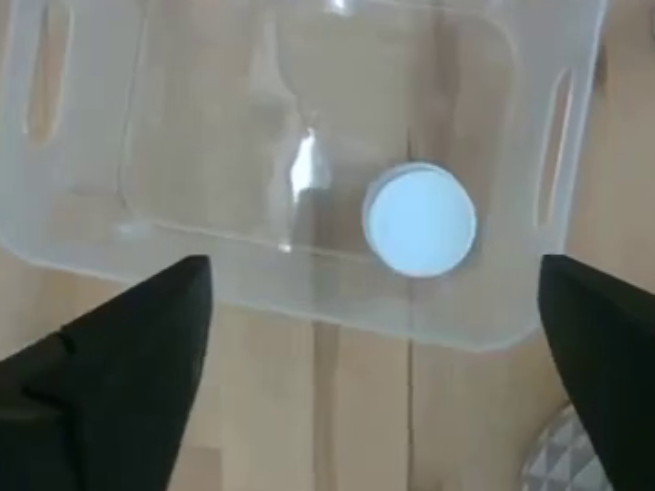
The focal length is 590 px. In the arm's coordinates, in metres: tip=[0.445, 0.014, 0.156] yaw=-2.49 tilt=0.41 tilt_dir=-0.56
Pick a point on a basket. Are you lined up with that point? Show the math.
Basket: at (301, 135)
Going straight down, the gripper lands at: (407, 252)
Gap right in the picture ≈ -0.051 m
Gap up in the picture ≈ 0.047 m
Picture right, in the arm's axes = (cos(yaw), sin(yaw)) = (cos(-2.49), sin(-2.49)) = (-0.795, -0.606)
Picture up, in the arm's axes = (-sin(yaw), cos(yaw)) = (0.606, -0.795)
Move = gap right × picture right + gap up × picture up = -0.051 × (-0.795, -0.606) + 0.047 × (0.606, -0.795) = (0.069, -0.006) m
Goal = tip + move = (0.445, 0.014) + (0.069, -0.006) = (0.514, 0.008) m
Distance to move = √(0.069² + (-0.006)²) = 0.069 m
Lined up (within 0.02 m)? 0.069 ≥ 0.02, so no
